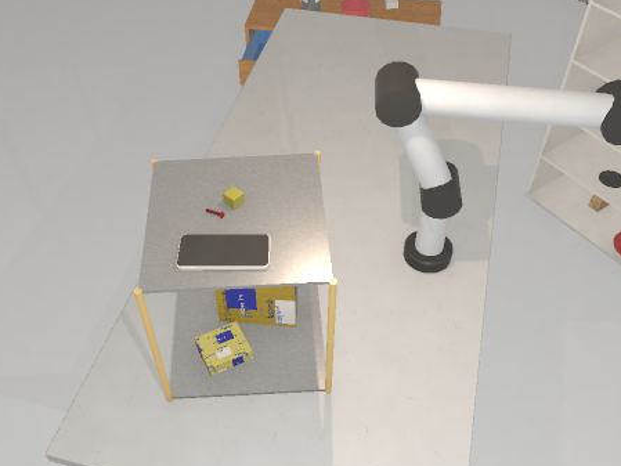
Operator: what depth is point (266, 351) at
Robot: 1.30 meters
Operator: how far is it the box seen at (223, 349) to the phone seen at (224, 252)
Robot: 0.30 meters
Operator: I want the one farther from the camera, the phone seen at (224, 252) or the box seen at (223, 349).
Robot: the box
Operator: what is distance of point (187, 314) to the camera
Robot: 1.36 meters
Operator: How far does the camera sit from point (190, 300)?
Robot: 1.39 meters
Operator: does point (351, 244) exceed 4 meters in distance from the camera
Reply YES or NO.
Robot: NO
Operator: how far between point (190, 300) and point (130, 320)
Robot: 0.13 meters
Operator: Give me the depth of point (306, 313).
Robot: 1.37 meters
